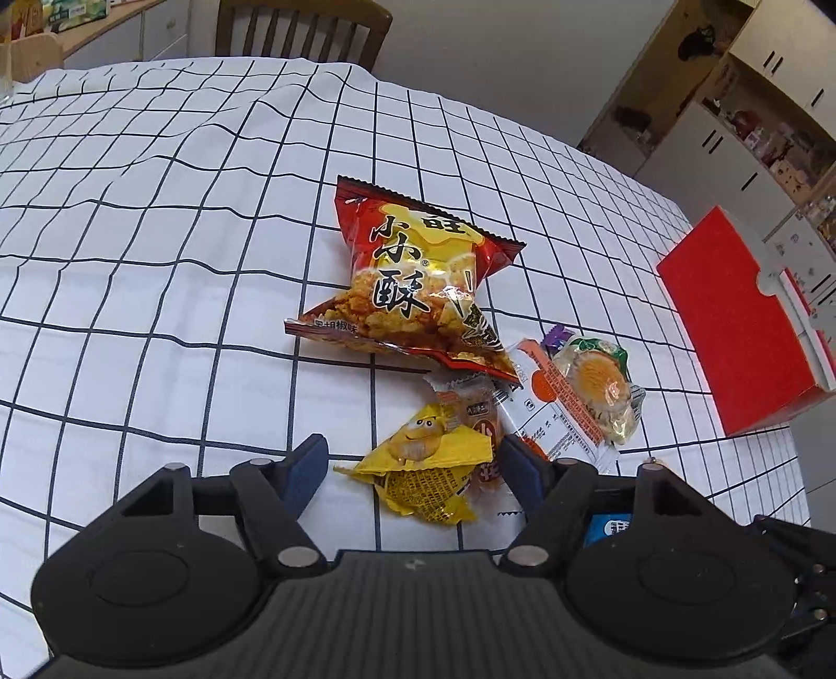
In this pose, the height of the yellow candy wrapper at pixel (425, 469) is 1.6 in.
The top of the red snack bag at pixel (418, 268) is 2.5 in above the table.
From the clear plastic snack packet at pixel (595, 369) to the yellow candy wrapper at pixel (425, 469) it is 4.9 in.
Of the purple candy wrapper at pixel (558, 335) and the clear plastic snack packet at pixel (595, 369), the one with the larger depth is the purple candy wrapper.
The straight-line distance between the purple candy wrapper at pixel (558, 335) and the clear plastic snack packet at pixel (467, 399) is 4.4 in.
